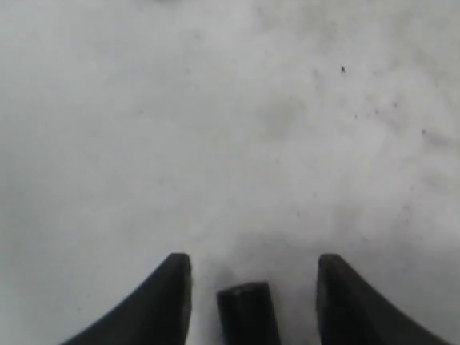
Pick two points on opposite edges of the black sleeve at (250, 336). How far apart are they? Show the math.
Actual size ≈ 1.9 cm
Opposite edges: (223, 342), (278, 331)
Size in the image = √((278 - 223)² + (342 - 331)²) = 56 px
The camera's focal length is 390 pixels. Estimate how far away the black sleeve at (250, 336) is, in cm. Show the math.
Distance from the camera = focal length × actual size / size in the image = 390 × 1.9 / 56 = 13.2 cm
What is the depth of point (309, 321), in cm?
13.6
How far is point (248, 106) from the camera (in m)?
0.154
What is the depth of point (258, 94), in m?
0.155
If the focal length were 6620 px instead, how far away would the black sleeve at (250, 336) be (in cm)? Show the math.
Distance from the camera = focal length × actual size / size in the image = 6620 × 1.9 / 56 = 224.6 cm
